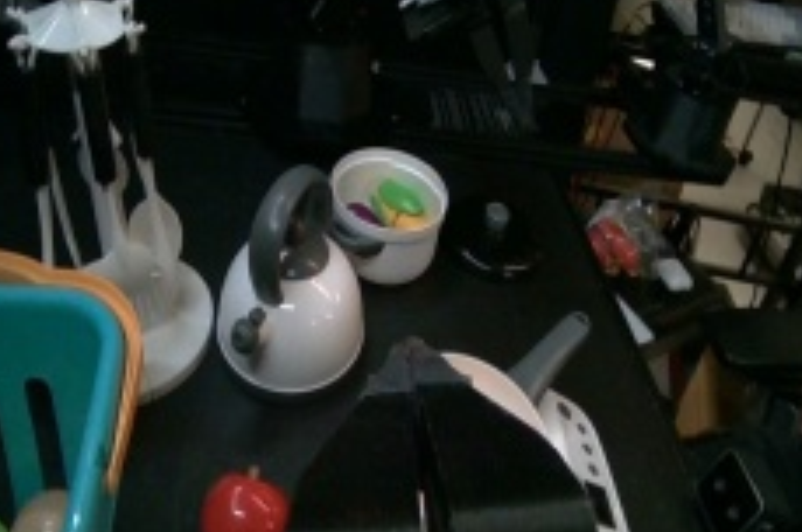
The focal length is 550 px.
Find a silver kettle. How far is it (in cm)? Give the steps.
Position in the image: (292, 285)
Edge pixels: (225, 280), (355, 280)
Size in pixels = 355 - 225 = 130 px
True size ≈ 9.8 cm
Depth = focal length · true size / size in pixels = 550 · 9.8 / 130 = 41.5 cm
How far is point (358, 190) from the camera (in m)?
0.555
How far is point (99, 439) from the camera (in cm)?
22.5
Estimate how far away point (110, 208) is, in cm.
35.9
